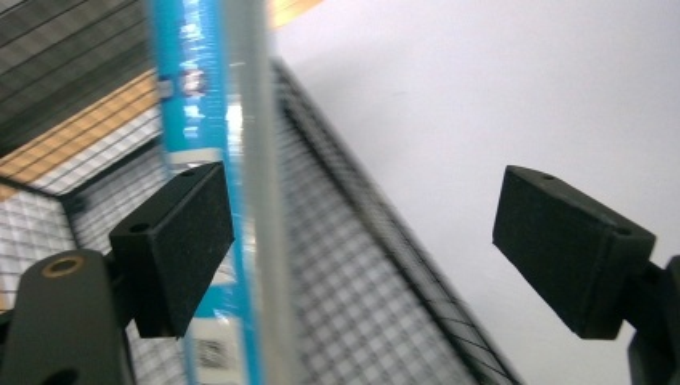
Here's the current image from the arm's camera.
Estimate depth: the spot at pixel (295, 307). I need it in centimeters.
25.1 cm
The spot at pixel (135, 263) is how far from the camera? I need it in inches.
2.6 in
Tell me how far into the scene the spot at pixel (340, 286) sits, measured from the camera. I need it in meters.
0.250 m
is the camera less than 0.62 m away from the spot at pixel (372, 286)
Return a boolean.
True
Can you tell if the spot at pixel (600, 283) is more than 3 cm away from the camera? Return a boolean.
True
